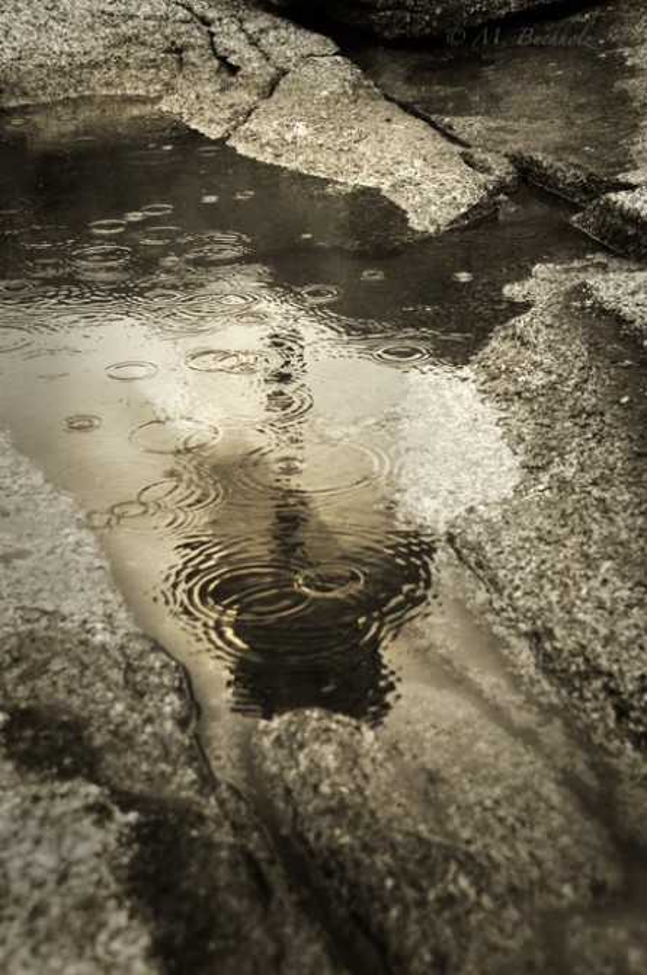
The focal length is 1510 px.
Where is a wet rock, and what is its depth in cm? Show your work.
Pixel: (361, 144)
Endpoints: (268, 101), (486, 203)
Apparent size = √((486 - 268)² + (203 - 101)²) = 241 px
True size ≈ 50.0 cm
Depth = focal length · true size / apparent size = 1510 · 50.0 / 241 = 313.3 cm
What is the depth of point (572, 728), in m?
1.70
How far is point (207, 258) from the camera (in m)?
2.66
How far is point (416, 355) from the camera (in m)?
2.33
